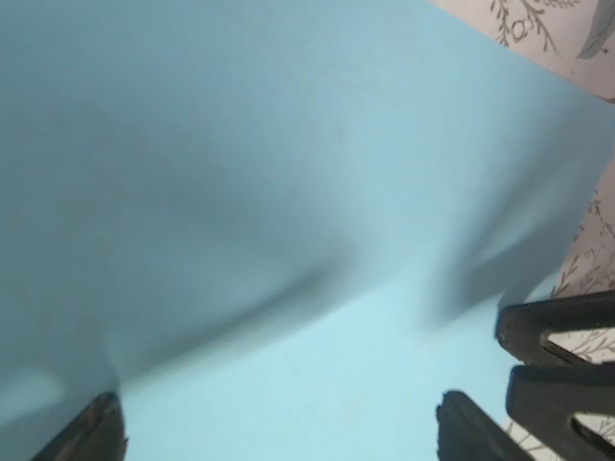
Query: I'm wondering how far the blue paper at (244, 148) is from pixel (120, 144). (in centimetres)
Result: 2.7 cm
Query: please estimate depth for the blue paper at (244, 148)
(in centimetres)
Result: 9.2 cm
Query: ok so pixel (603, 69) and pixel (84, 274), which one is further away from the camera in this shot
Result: pixel (603, 69)
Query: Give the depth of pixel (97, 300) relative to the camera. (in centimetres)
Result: 8.8 cm
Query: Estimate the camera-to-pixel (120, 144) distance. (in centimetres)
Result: 8.0 cm
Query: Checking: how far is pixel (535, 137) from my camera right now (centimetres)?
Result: 13.6 cm
